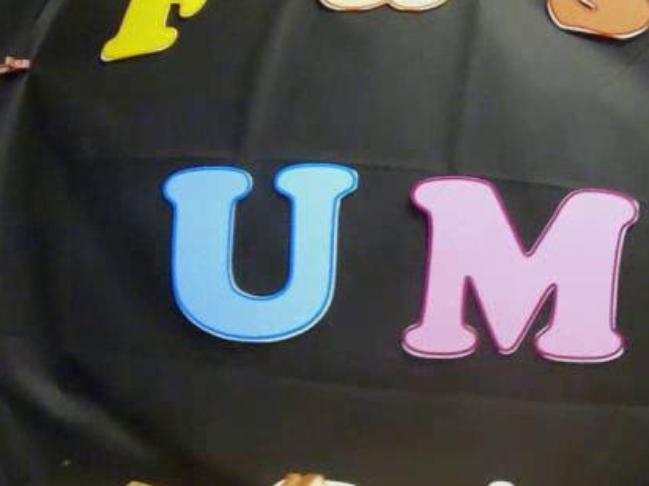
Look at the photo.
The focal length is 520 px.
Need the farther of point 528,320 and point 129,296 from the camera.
point 129,296
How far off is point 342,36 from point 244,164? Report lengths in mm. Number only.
271
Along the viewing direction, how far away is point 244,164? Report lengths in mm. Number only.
801
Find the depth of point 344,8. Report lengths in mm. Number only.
769
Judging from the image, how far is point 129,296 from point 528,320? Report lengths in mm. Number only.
663
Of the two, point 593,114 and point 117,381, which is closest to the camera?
point 593,114
